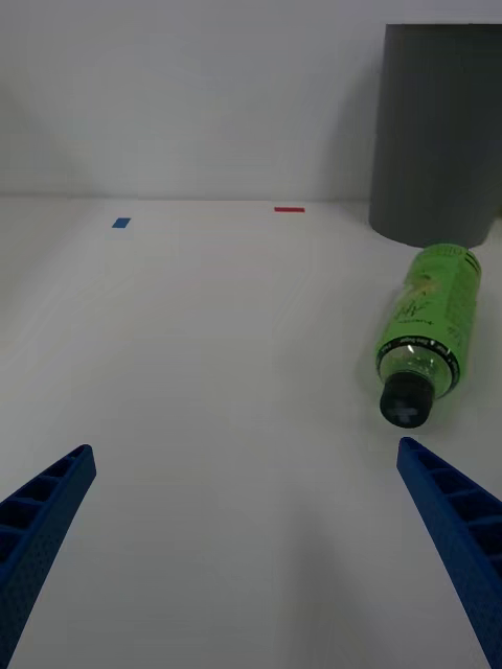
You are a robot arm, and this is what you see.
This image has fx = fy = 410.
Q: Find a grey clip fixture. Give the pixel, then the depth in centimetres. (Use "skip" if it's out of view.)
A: skip
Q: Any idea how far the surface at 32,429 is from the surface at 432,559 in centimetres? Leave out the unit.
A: 25.9
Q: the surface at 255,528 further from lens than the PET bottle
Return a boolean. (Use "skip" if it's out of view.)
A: false
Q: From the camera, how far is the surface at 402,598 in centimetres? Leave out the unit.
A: 19.8
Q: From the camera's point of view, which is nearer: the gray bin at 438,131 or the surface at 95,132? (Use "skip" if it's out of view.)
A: gray bin at 438,131
